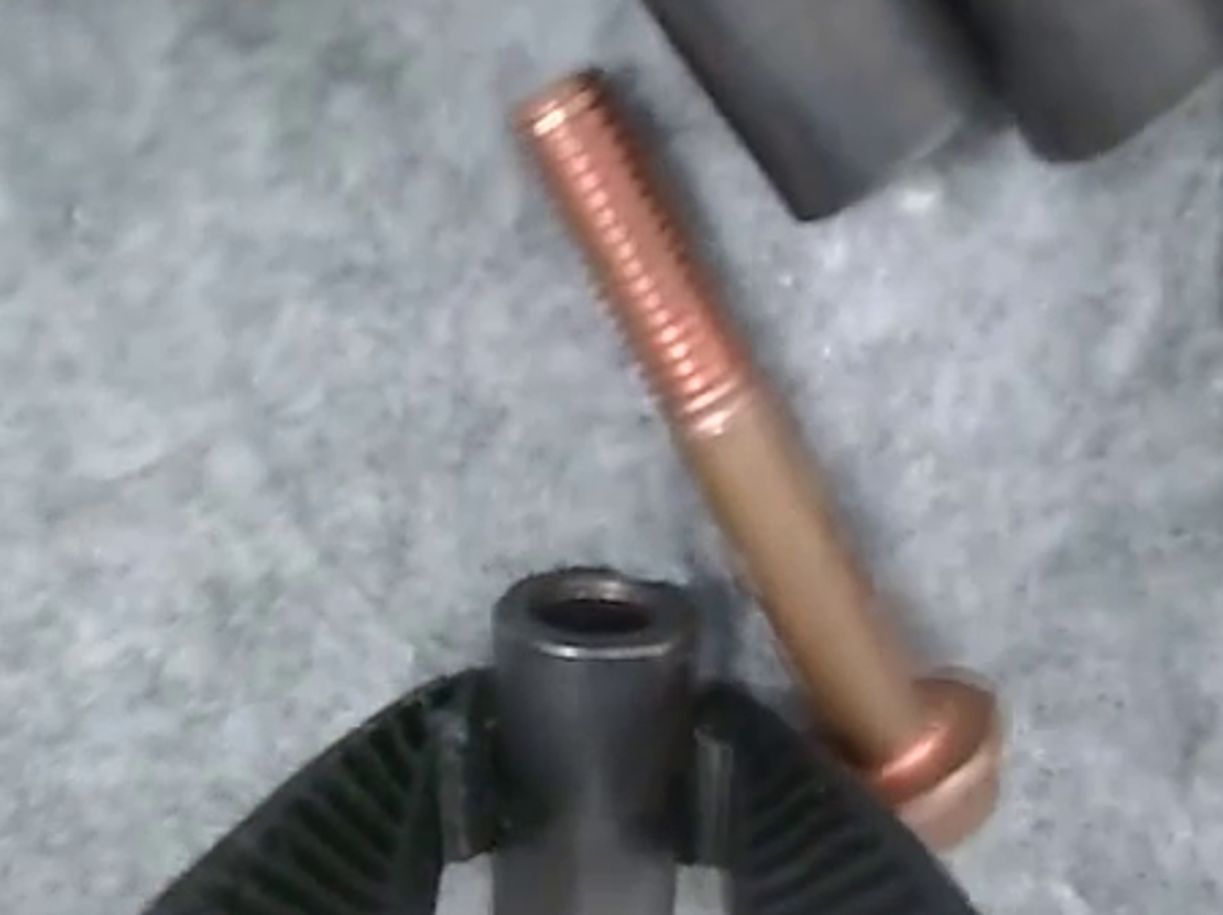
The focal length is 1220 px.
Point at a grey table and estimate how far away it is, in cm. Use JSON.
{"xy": [77, 347], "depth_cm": 10.5}
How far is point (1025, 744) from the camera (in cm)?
12.5
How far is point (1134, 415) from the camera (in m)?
0.115
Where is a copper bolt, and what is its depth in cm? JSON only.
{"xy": [747, 439], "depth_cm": 10.3}
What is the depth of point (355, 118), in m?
0.101
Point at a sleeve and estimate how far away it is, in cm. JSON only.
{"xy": [592, 780], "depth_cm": 10.5}
